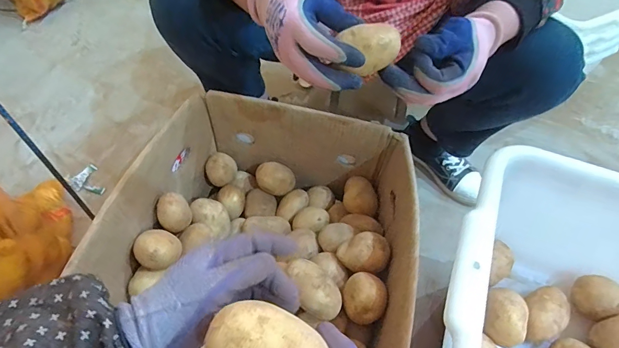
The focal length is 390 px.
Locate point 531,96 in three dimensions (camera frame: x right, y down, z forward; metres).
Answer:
(0.321, -0.111, 0.558)

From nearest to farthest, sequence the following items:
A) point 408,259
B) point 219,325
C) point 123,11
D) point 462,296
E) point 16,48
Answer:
point 219,325, point 462,296, point 408,259, point 16,48, point 123,11

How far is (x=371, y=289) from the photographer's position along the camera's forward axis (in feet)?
1.52

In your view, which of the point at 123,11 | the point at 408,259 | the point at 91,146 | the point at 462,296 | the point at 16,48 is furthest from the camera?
the point at 123,11

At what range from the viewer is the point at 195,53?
2.008 ft

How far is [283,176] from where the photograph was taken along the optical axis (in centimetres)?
64.8

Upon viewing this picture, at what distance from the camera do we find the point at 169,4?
565 millimetres

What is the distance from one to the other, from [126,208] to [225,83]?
27.5 cm

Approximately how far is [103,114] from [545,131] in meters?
1.25

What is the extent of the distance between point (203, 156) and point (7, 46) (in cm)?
98.9

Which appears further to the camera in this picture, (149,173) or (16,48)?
(16,48)

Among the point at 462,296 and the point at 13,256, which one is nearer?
the point at 462,296

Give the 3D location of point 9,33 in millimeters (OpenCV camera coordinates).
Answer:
(-949, -445, 1220)

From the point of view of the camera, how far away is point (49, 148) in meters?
0.95

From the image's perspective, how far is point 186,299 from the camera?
0.912 feet

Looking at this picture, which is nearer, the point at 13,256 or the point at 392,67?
the point at 392,67

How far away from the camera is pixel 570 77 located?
532 mm

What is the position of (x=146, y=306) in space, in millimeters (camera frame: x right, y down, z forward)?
(-118, 96, 280)

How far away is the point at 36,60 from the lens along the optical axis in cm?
115.1

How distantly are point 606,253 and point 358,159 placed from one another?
36.7 centimetres

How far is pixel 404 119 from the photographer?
100.0 centimetres

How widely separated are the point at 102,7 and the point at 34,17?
20.5cm

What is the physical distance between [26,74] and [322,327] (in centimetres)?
124.4
